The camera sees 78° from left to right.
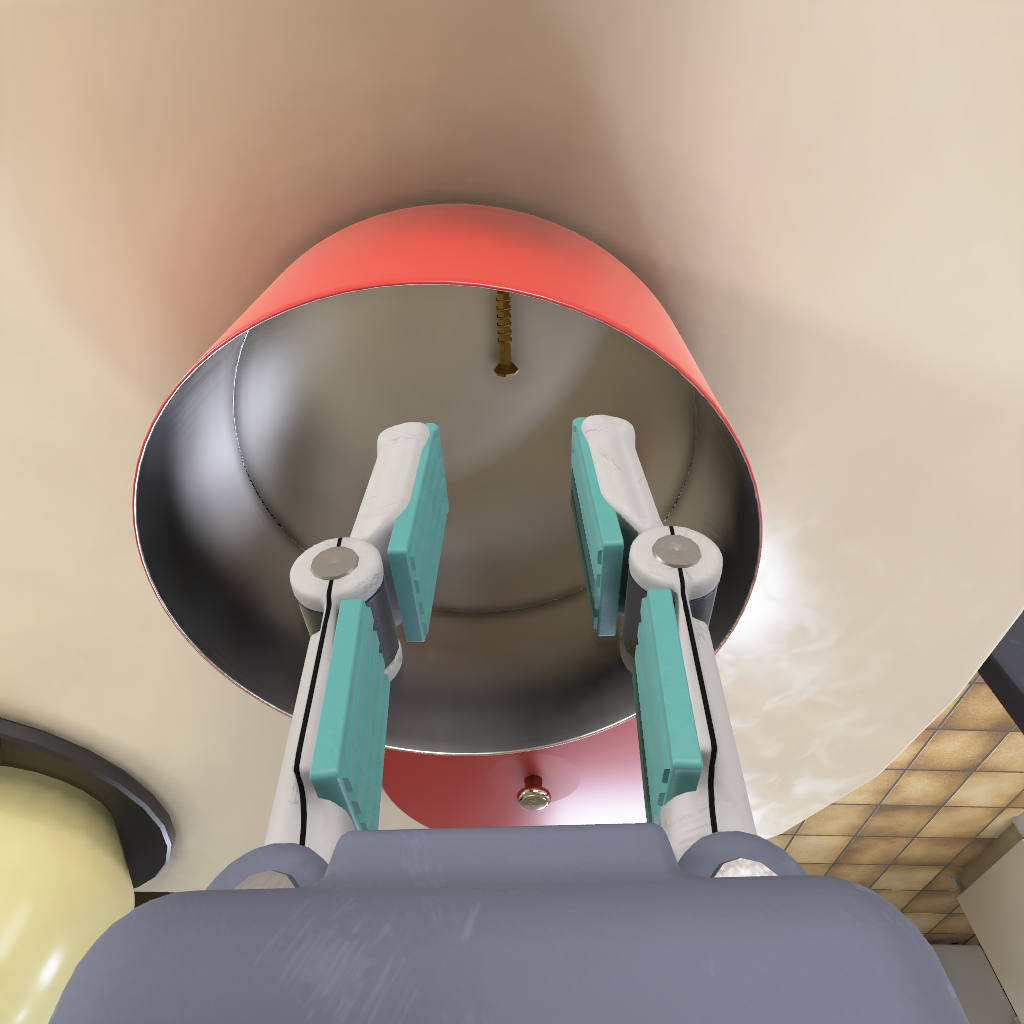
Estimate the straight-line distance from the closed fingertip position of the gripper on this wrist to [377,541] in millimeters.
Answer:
35

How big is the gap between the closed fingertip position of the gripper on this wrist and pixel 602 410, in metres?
0.13

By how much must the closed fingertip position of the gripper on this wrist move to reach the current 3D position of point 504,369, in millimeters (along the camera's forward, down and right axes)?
(99, -51, -2)

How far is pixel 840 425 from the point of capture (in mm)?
263

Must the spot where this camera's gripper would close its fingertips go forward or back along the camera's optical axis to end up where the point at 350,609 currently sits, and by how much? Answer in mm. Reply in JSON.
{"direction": "back", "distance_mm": 40}

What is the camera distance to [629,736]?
1.217 ft

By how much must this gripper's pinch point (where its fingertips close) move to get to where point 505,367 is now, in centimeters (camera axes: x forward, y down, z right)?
(9.9, -5.2, -0.2)

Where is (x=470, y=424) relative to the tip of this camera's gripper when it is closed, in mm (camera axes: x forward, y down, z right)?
(122, -34, -16)

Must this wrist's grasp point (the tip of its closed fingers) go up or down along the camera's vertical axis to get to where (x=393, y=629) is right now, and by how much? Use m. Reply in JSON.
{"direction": "down", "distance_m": 0.023}

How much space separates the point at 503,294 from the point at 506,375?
30 millimetres

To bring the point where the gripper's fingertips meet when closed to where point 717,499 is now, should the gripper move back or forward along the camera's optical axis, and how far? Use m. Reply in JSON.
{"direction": "forward", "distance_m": 0.100}

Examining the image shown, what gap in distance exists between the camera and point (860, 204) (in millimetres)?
212

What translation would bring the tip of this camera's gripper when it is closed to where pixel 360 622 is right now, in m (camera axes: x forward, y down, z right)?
(-0.042, 0.019, -0.022)

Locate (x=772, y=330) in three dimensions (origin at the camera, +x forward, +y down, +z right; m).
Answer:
(0.239, -0.069, 0.099)

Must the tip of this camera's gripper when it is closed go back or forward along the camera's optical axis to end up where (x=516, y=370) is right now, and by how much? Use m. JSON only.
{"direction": "forward", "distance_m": 0.101}

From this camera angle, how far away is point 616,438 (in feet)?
0.43

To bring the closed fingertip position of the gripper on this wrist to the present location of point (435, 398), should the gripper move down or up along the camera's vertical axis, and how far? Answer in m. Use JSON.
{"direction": "up", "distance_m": 0.043}

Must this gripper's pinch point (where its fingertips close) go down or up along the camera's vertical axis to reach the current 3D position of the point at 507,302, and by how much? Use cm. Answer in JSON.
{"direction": "up", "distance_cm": 7.2}
